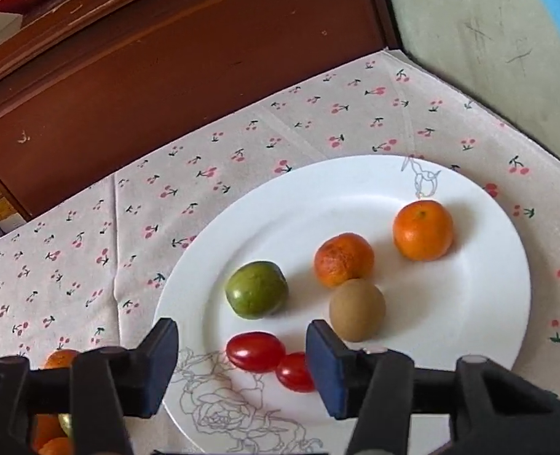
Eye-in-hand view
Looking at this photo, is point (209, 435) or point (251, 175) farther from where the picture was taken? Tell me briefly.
Point (251, 175), by depth.
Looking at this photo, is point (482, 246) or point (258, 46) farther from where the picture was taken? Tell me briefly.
Point (258, 46), by depth.
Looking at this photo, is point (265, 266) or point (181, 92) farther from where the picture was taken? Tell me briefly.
Point (181, 92), by depth.
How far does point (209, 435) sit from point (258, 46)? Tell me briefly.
Around 33.1 centimetres, point to point.
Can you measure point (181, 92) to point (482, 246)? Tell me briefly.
I get 30.5 centimetres.
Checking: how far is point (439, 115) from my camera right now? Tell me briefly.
The depth is 31.8 centimetres.
